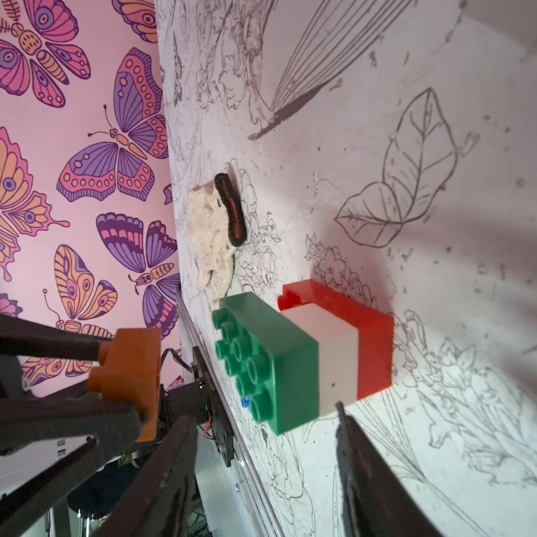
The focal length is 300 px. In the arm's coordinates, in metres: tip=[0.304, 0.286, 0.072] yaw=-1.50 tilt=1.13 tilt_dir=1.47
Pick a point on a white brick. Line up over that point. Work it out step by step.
White brick: pixel (335, 334)
Going straight down, the gripper lands at: (413, 375)
Offset right in the picture ≈ -0.014 m
Offset up in the picture ≈ 0.017 m
Picture right, in the arm's axes = (cos(yaw), sin(yaw)) = (cos(-1.50), sin(-1.50)) = (0.071, -0.997)
Picture up, in the arm's axes = (-sin(yaw), cos(yaw)) = (0.997, 0.071)
Move = offset right × picture right + offset up × picture up = -0.014 × (0.071, -0.997) + 0.017 × (0.997, 0.071) = (0.016, 0.015) m
Goal = tip + move = (0.304, 0.286) + (0.016, 0.015) = (0.320, 0.301) m
Length of the move = √(0.016² + 0.015²) = 0.022 m
Lined up to begin with (within 0.02 m)? 0.022 ≥ 0.02, so no
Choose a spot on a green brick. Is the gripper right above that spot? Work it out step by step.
Green brick: pixel (266, 351)
Going straight down, the gripper lands at: (413, 375)
Offset right in the picture ≈ -0.017 m
Offset up in the picture ≈ 0.015 m
Picture right, in the arm's axes = (cos(yaw), sin(yaw)) = (cos(-1.50), sin(-1.50)) = (0.071, -0.997)
Picture up, in the arm's axes = (-sin(yaw), cos(yaw)) = (0.997, 0.071)
Move = offset right × picture right + offset up × picture up = -0.017 × (0.071, -0.997) + 0.015 × (0.997, 0.071) = (0.014, 0.018) m
Goal = tip + move = (0.304, 0.286) + (0.014, 0.018) = (0.318, 0.304) m
Length of the move = √(0.014² + 0.018²) = 0.023 m
Lined up (within 0.02 m)? 0.023 ≥ 0.02, so no
